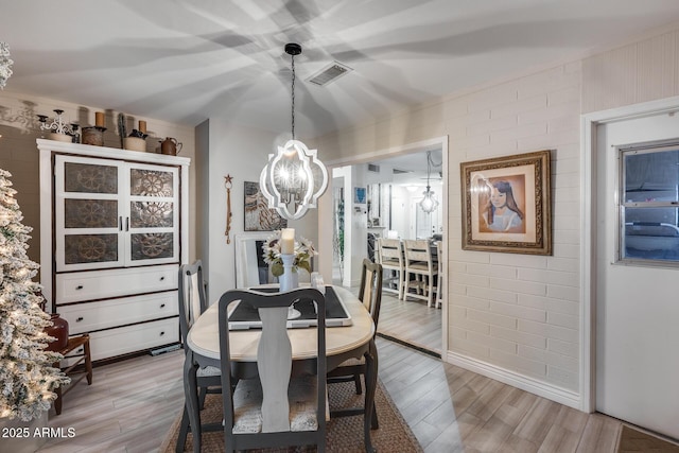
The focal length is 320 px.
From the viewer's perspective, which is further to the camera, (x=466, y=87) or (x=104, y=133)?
(x=104, y=133)

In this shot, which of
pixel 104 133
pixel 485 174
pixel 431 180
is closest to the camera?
pixel 485 174

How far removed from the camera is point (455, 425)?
2127 mm

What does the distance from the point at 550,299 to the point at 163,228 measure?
3.57m

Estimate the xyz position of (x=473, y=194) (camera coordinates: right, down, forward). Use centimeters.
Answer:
(119, -28, 286)

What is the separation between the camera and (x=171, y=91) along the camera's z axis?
9.64ft

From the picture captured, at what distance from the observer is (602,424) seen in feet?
7.01

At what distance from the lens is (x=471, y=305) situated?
9.51 feet

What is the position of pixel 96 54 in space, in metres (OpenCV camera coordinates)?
(-1.71, -1.21, 2.27)

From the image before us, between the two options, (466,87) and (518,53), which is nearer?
(518,53)

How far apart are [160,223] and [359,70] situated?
97.0 inches

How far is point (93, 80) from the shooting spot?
268 cm

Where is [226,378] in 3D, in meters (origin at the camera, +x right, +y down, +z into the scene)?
(-0.48, 0.64, 1.36)

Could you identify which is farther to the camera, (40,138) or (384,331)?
(384,331)

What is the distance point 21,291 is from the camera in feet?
6.02

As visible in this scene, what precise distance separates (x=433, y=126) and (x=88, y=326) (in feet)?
12.2

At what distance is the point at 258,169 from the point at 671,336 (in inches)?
159

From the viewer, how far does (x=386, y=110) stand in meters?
3.43

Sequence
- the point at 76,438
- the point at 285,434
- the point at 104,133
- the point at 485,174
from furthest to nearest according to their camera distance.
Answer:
the point at 104,133 → the point at 485,174 → the point at 76,438 → the point at 285,434

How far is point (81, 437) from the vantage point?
2.04 meters

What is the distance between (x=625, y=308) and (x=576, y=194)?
2.70 ft

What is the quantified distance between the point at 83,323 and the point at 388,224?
699cm

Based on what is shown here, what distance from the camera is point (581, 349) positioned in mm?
2273
